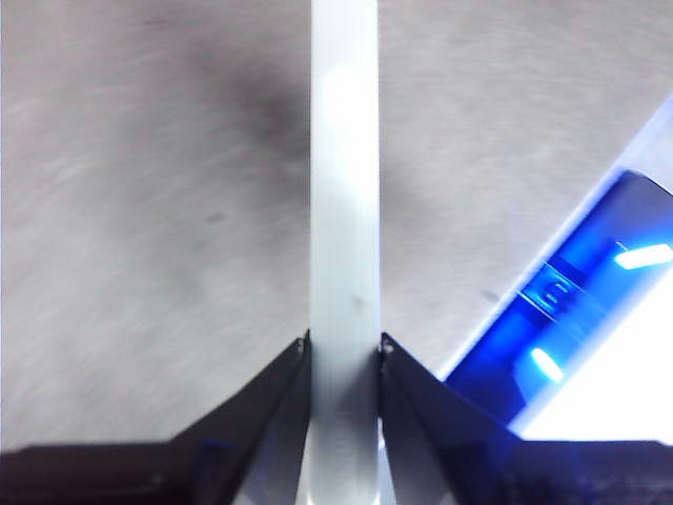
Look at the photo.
**Question:** Is it the spot at pixel 597,135 or the cup brush at 345,210 that's farther from the camera?
**Answer:** The spot at pixel 597,135.

**Question:** Can you estimate how far the spot at pixel 235,220 is from the cup brush at 345,210 (inches)?
**Answer:** 6.5 inches.

**Question:** How far away does the spot at pixel 235,220 sit from the point where this was shot (inches)?
**Answer:** 10.6 inches.

**Question:** If I'm looking through this camera, how far away is the spot at pixel 480,302 (inches)?
**Answer:** 9.9 inches.

**Question:** How far from the camera would you say the spot at pixel 158,348 is (inches)?
**Answer:** 10.9 inches.

**Question:** Depth estimate for the spot at pixel 260,119, please. (Unit: inches)
**Answer:** 10.5 inches.

**Question:** What's the camera depth reading for the spot at pixel 137,412 (inches)?
**Answer:** 11.0 inches.

**Question:** How far is the spot at pixel 139,141 from where the picture was taken (inches)?
**Answer:** 11.0 inches.

